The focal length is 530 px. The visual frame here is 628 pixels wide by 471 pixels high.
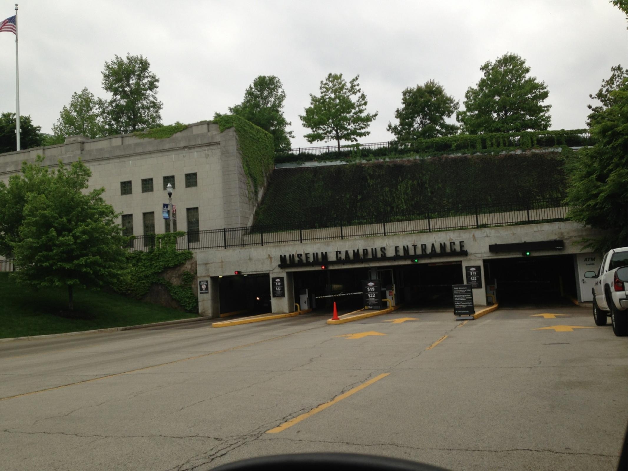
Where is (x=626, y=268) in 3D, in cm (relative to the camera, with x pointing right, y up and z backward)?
(722, -77, -1237)

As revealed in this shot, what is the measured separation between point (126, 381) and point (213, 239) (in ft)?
98.8

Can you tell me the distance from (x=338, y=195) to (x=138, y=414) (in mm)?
39815

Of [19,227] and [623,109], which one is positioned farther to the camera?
[19,227]

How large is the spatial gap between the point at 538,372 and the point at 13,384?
33.2ft

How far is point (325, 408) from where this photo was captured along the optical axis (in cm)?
704

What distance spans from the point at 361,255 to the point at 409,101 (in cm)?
4697

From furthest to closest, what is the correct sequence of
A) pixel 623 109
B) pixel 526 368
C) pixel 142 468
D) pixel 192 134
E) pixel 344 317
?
pixel 192 134 → pixel 344 317 → pixel 623 109 → pixel 526 368 → pixel 142 468

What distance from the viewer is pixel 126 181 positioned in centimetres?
4410

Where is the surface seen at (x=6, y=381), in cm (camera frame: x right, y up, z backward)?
(-647, -308, -1127)

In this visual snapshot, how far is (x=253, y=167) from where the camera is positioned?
4559 centimetres

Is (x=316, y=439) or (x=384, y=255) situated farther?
(x=384, y=255)

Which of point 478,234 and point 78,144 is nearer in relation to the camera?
point 478,234

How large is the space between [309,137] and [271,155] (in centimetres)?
1236

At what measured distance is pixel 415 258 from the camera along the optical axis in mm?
29936

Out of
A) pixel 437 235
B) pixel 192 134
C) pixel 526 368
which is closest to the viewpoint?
pixel 526 368

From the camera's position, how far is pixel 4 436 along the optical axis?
644cm

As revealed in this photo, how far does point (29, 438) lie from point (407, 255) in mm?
25239

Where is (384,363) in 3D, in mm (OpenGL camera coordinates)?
(1453, -2636, -11000)

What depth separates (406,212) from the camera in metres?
39.6

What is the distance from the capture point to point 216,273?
33814 mm

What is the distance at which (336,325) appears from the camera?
22578 mm

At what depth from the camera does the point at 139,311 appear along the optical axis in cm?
3178
